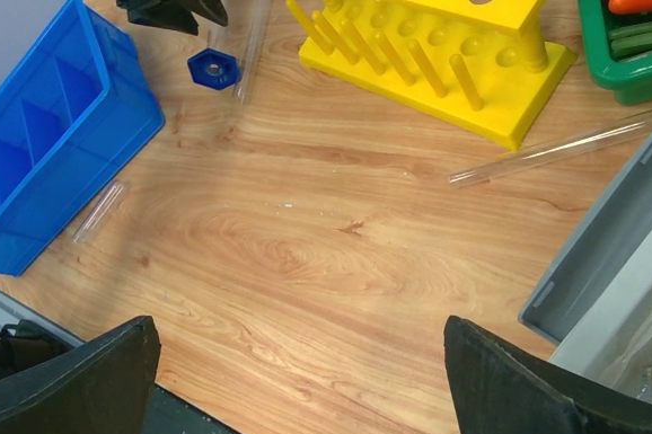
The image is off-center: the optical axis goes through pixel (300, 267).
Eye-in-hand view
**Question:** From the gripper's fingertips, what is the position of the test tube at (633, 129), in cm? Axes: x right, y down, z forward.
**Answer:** (22.4, -10.9, 16.5)

